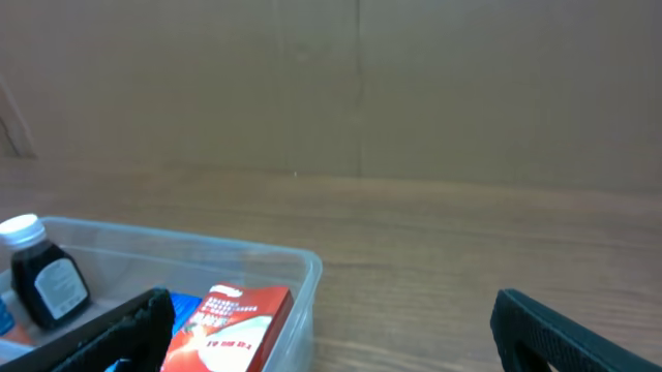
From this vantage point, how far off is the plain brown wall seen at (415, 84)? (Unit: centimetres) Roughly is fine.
Depth: 56 cm.

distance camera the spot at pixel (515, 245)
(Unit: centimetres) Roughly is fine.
I'd estimate 43 cm.

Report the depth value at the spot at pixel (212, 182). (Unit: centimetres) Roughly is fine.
Maybe 66 cm.

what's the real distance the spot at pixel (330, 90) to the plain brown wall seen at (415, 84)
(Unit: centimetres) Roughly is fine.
Approximately 15 cm.

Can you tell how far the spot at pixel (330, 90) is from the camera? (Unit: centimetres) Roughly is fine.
59 cm or so.

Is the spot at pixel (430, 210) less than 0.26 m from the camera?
nope

